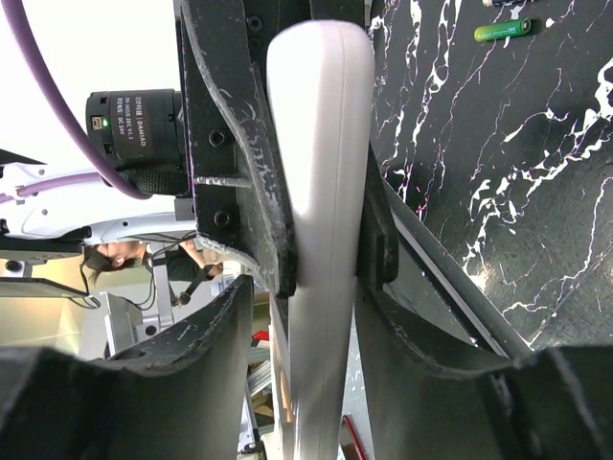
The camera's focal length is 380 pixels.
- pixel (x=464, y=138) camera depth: 12.7 in
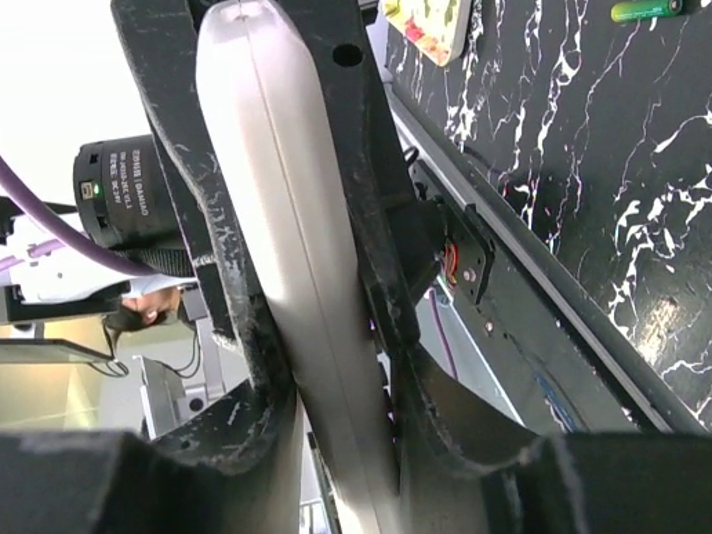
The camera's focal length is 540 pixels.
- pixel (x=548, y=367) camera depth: 17.5 in
